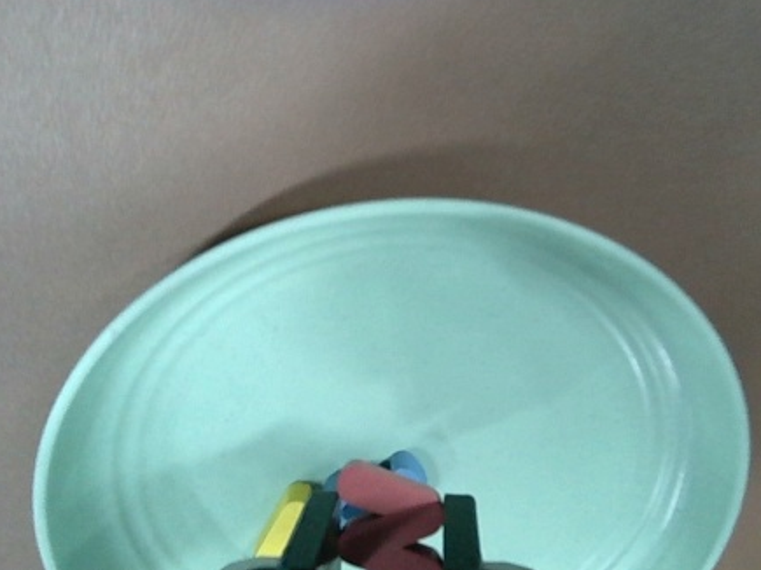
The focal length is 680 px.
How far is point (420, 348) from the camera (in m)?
0.192
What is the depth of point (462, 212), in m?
0.153
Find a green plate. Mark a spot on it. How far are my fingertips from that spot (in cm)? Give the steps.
Where the fingertips would meet: pixel (389, 552), depth ≈ 16.4 cm
Green plate: pixel (490, 340), depth ≈ 19.3 cm
Forward = object depth - fingertip depth = 19.3 - 16.4 = 2.9 cm
Right of the fingertips ≈ 2.7 cm
Down from the fingertips ≈ -5.0 cm
Distance = sqrt(forward^2 + right^2 + down^2) = sqrt(2.9^2 + 2.7^2 + (-5.0)^2) = 6.4 cm
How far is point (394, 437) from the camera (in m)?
0.205
